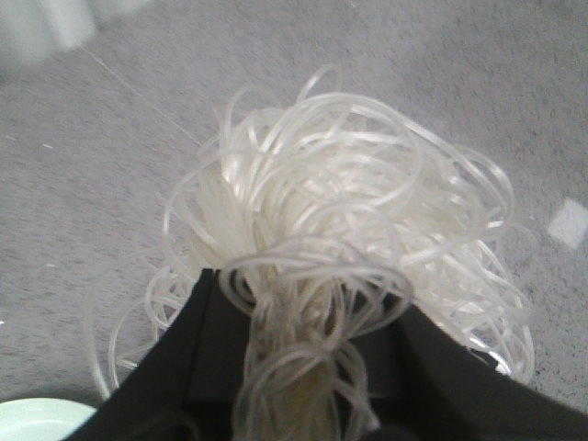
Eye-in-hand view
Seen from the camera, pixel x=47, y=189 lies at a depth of 381 millimetres.
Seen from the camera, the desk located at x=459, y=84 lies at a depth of 473 millimetres.
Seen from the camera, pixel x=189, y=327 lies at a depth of 90 millimetres.
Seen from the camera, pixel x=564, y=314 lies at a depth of 351 millimetres.
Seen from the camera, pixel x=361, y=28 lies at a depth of 512 millimetres.
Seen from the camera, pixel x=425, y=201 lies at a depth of 139 millimetres.
